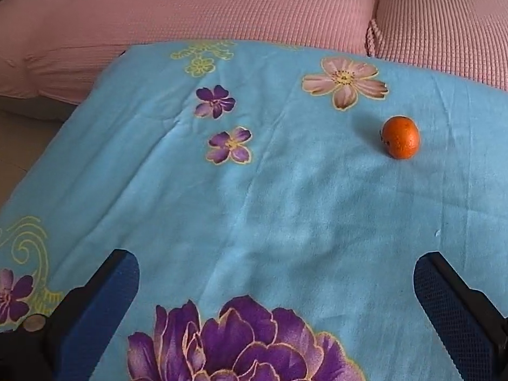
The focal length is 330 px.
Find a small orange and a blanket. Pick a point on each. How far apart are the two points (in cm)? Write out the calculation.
Small orange: at (401, 136), depth: about 25.7 cm
Blanket: at (275, 343), depth: about 18.2 cm
Difference across the image: about 16.7 cm
Depth difference = 25.7 - 18.2 = 7.5 cm
Total distance = sqrt(difference across the image^2 + depth difference^2) = sqrt(16.7^2 + 7.5^2) = 18.3 cm
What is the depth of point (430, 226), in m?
0.229
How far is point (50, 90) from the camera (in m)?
0.640
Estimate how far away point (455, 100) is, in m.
0.311
